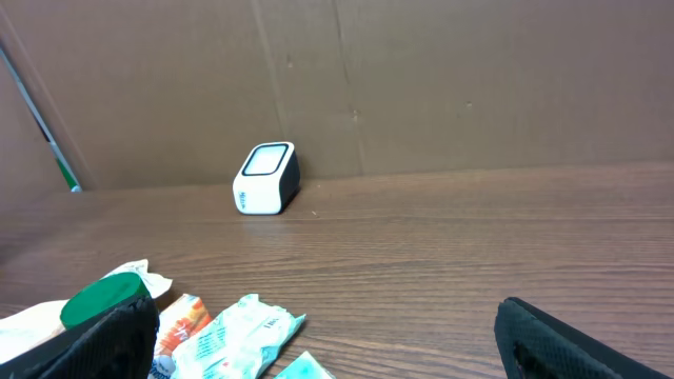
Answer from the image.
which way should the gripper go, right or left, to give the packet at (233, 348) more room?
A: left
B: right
B: right
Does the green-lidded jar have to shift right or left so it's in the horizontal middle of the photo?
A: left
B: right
B: right
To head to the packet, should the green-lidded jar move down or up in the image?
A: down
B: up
A: down
